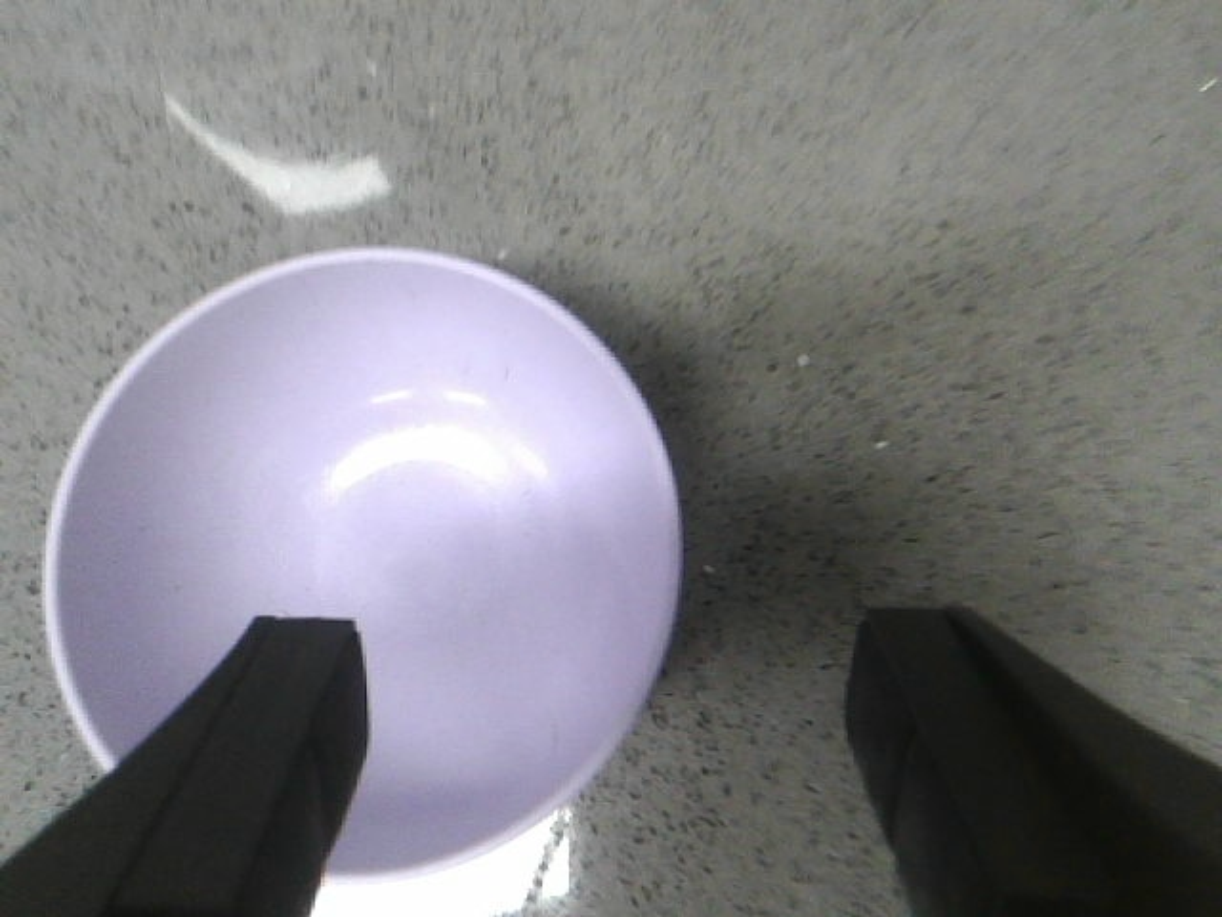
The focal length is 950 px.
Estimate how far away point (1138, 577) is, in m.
0.254
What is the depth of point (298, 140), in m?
0.286
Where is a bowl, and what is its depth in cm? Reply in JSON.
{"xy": [365, 518], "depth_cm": 25.0}
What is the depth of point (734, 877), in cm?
24.0
